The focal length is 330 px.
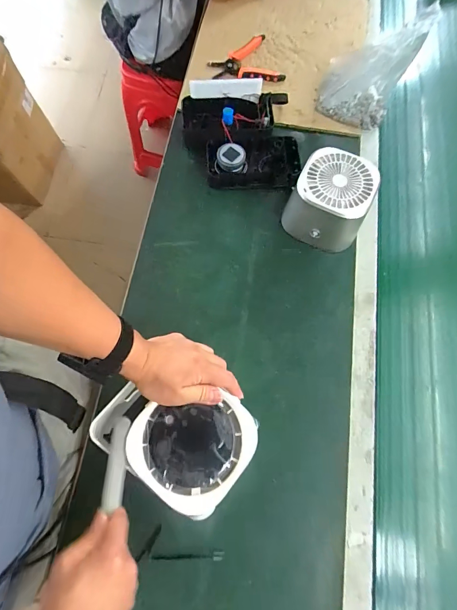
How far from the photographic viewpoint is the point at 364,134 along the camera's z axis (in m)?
0.69

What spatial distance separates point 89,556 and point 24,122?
1.53 m

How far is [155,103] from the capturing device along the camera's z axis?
1150mm

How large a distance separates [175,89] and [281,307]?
0.89m

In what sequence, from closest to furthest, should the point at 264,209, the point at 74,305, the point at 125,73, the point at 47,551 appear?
the point at 74,305 → the point at 47,551 → the point at 264,209 → the point at 125,73

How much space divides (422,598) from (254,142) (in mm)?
891

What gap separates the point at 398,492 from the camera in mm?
672

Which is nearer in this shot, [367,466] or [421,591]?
[367,466]

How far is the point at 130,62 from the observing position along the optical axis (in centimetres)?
105.5

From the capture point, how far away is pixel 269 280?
59.2cm

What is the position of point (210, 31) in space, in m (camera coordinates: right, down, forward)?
(-0.044, -0.661, 0.799)

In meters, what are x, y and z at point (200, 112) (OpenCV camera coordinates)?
(-0.055, -0.380, 0.653)

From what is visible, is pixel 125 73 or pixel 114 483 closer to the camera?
pixel 114 483

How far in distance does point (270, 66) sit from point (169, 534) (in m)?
0.94

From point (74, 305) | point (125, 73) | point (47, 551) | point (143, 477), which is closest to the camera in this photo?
point (74, 305)

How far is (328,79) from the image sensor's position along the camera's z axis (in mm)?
686

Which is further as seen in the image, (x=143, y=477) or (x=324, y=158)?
(x=324, y=158)

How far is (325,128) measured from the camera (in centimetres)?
69.1

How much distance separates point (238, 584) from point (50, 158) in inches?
63.92

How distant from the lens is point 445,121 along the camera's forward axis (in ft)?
2.47

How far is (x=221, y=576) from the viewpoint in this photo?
1.504 feet

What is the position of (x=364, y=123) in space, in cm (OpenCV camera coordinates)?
(28.2, -37.5, 68.4)

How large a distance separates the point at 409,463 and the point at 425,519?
3.86 inches
